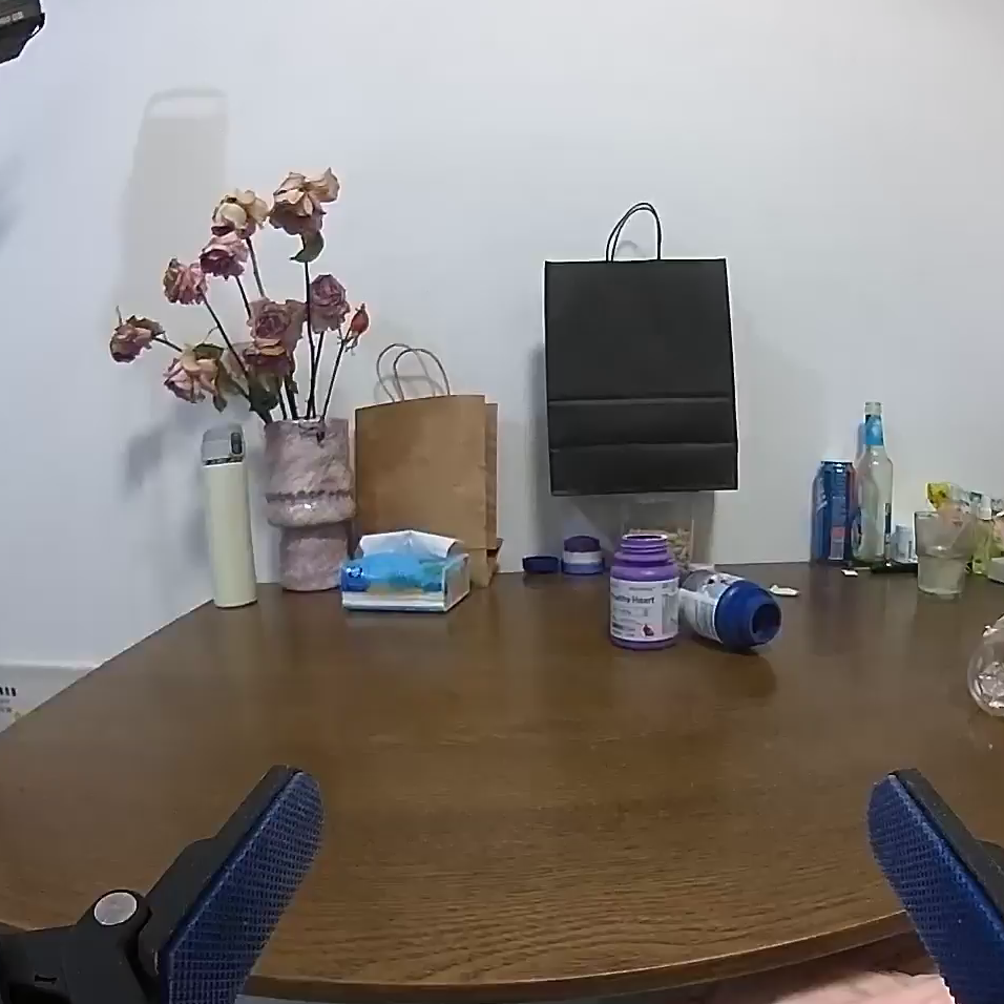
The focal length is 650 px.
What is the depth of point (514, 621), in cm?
68.9
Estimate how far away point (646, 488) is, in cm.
84.5
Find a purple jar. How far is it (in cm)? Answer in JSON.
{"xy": [641, 571], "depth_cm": 57.0}
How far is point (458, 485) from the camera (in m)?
0.858
